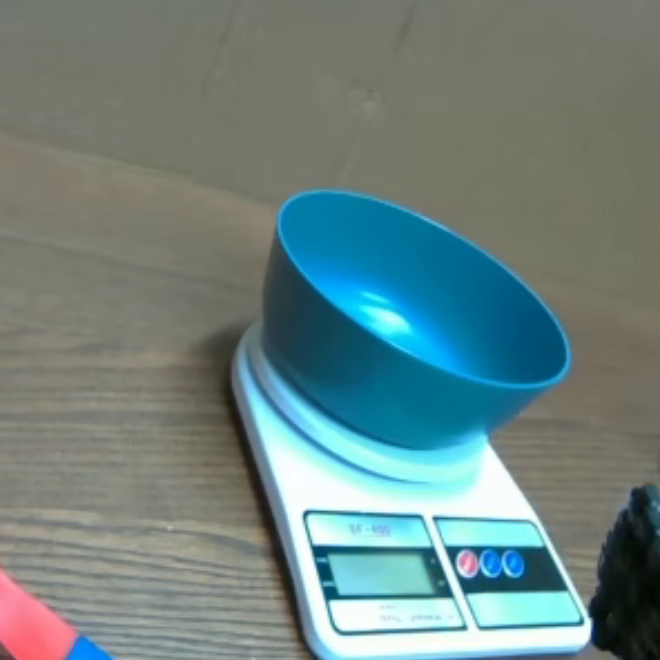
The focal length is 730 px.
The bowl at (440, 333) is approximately 5.4 inches in width.
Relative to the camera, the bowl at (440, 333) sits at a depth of 18.0 inches.
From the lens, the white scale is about 13.0 inches away.
